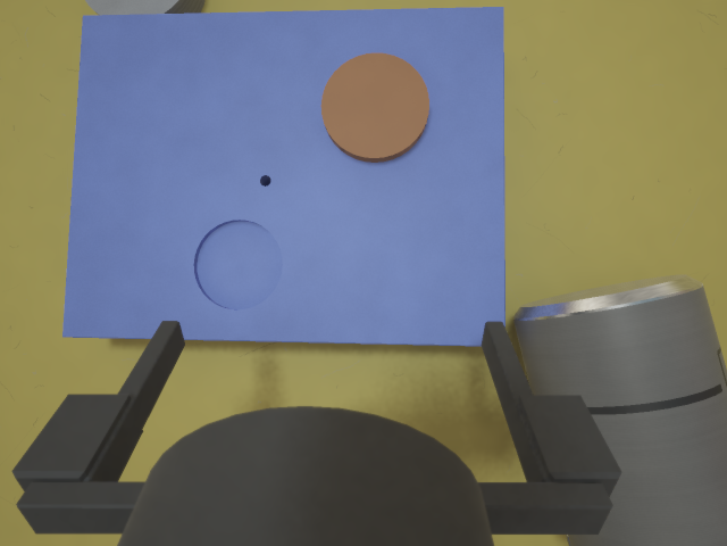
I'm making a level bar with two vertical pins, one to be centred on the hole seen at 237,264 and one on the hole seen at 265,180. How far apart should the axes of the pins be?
0.041 m
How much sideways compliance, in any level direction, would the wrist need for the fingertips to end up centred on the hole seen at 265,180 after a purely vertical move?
0.077 m
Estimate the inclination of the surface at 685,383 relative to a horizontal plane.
10 deg
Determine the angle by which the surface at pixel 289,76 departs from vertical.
90 deg
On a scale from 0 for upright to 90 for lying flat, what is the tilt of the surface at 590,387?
51 deg
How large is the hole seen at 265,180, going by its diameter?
0.005 m
